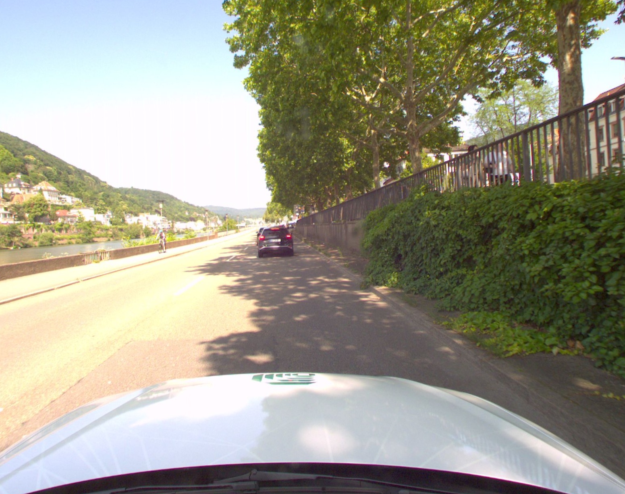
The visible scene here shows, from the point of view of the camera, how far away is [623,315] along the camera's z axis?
135 inches

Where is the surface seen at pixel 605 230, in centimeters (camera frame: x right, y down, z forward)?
(246, -15, 355)

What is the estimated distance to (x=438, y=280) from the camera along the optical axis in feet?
24.2

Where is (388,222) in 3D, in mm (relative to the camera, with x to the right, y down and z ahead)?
(1741, -589, 9374)

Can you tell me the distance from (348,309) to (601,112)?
4463mm

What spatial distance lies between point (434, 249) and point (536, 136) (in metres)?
2.66

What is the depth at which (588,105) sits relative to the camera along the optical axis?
14.5ft

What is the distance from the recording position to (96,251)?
20.4 meters

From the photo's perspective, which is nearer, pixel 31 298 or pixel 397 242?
pixel 397 242

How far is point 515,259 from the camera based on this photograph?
4994 mm

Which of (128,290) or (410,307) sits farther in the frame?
(128,290)

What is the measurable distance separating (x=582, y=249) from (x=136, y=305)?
24.8ft

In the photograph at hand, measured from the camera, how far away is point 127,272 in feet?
52.2

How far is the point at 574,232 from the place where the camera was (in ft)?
12.4

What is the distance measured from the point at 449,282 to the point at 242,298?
4.16 m

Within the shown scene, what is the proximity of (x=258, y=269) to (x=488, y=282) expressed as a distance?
915 cm

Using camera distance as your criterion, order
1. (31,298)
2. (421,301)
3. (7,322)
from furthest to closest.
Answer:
(31,298)
(7,322)
(421,301)

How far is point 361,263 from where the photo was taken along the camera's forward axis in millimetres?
13441

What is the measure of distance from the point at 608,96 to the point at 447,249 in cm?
335

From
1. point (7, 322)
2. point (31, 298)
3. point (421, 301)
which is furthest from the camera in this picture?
point (31, 298)

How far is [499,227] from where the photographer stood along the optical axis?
16.8 feet

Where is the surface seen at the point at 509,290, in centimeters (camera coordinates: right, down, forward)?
(263, 57, 560)
